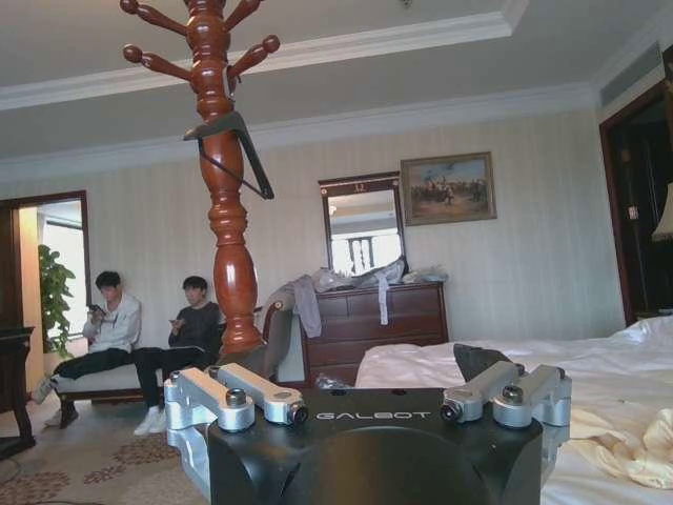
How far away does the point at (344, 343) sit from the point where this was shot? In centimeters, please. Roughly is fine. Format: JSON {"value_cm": 330}
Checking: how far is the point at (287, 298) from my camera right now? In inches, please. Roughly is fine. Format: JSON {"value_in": 127}
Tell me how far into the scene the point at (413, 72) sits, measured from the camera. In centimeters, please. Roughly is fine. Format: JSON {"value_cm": 320}
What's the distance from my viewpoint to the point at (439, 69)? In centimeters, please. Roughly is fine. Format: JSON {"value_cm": 320}
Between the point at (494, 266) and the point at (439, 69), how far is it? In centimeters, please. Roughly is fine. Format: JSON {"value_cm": 173}
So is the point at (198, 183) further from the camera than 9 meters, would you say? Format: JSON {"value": false}
